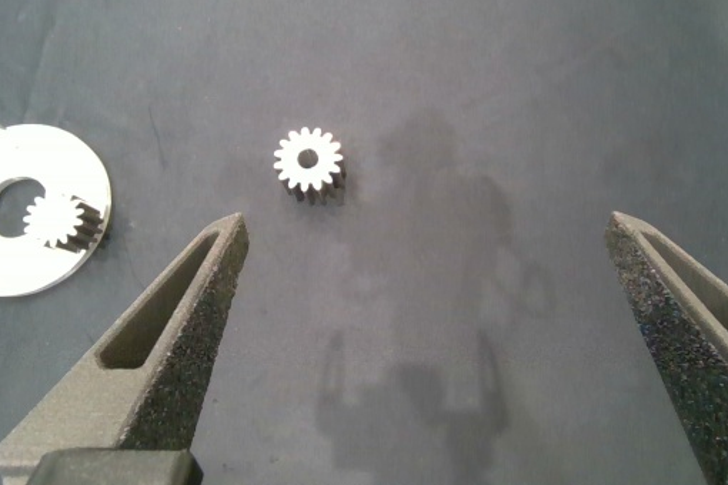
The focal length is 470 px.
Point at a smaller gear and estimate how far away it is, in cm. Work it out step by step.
Location: (64, 220)
Endpoints: (57, 247), (67, 195)
Apparent size = √((67 − 57)² + (247 − 195)²) = 53 px
Real size ≈ 3.7 cm
Distance = focal length × real size / apparent size = 470 × 3.7 / 53 = 32.8 cm
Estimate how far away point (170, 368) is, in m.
0.081
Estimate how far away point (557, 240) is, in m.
0.356
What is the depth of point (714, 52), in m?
0.391
